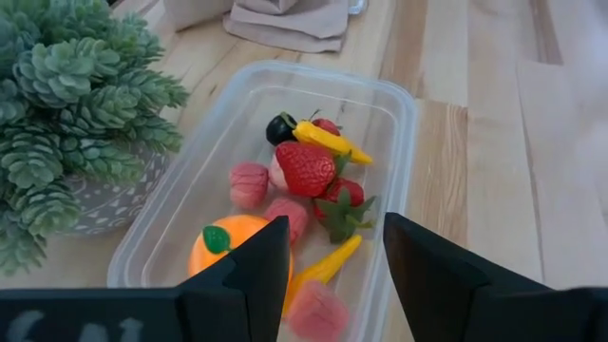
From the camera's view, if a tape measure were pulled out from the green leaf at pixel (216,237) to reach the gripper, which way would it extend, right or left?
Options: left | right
right
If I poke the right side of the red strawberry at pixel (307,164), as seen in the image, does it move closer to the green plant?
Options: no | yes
yes
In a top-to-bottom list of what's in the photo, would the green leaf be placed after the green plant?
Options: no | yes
yes
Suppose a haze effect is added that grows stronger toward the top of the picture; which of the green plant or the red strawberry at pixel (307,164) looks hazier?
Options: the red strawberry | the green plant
the green plant
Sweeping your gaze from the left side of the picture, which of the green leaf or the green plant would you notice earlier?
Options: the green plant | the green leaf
the green plant
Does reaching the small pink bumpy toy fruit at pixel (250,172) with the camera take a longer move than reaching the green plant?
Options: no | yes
yes
